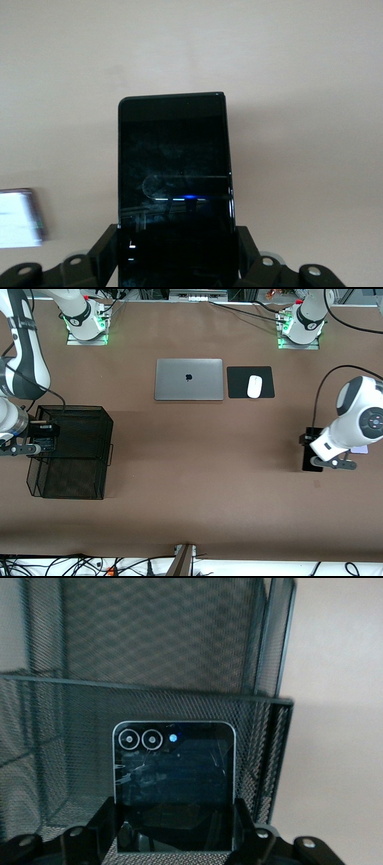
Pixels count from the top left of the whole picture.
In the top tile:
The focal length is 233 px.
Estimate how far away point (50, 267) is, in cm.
35.6
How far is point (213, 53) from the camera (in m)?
0.27
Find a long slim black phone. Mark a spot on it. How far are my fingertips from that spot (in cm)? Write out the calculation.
Where the fingertips would meet: at (178, 233), depth ≈ 16.4 cm
Long slim black phone: at (175, 170), depth ≈ 13.6 cm
Ahead = object depth - fingertip depth = 13.6 - 16.4 = -2.8 cm
Right of the fingertips ≈ 0.0 cm
Down from the fingertips ≈ -4.8 cm
Distance = √(ahead² + right² + down²) = √((-2.8)² + 0.0² + (-4.8)²) = 5.6 cm
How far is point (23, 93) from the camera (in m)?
0.29
